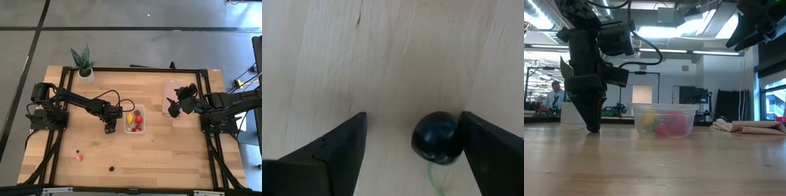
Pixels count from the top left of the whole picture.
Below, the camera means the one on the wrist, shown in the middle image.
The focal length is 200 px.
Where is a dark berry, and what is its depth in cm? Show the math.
Position in the image: (435, 136)
Opposite edges: (428, 160), (451, 114)
Size in pixels = √((451 − 428)² + (160 − 114)²) = 51 px
True size ≈ 2.4 cm
Distance from the camera = focal length × true size ÷ size in pixels = 200 × 2.4 ÷ 51 = 9.4 cm
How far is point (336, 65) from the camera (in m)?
0.101
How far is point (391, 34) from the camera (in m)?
0.098
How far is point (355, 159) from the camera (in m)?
0.087
